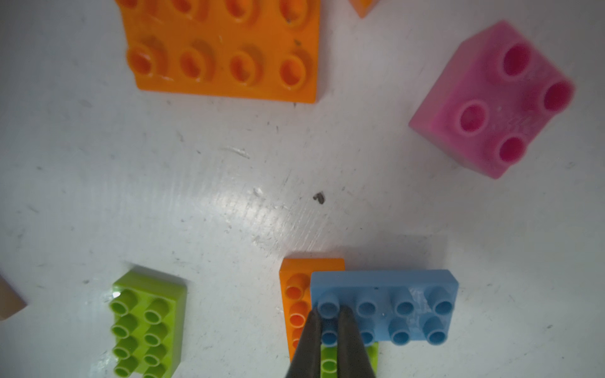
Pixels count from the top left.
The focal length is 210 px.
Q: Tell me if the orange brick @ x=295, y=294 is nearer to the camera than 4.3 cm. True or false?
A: false
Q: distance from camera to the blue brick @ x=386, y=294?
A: 9.0 cm
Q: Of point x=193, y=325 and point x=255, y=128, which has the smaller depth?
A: point x=255, y=128
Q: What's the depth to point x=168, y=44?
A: 6.7 cm
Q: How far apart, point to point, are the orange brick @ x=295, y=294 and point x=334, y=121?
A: 7.2 cm
